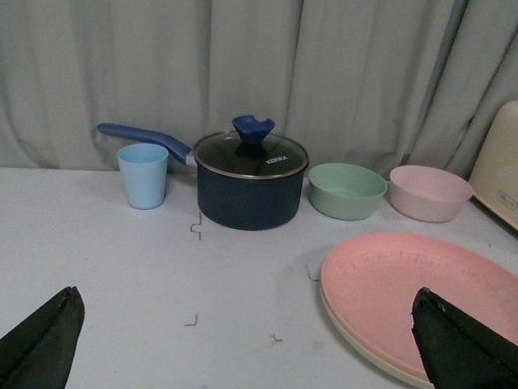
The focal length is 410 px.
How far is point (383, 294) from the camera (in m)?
0.464
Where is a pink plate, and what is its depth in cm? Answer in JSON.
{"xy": [376, 273], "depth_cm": 49.7}
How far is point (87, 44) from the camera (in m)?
0.597
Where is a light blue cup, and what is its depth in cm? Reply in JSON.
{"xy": [142, 161], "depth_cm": 63.9}
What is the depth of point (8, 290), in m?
0.473
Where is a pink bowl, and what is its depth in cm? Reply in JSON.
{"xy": [413, 199], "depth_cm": 60.6}
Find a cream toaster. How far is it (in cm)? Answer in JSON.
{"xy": [500, 174], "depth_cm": 60.9}
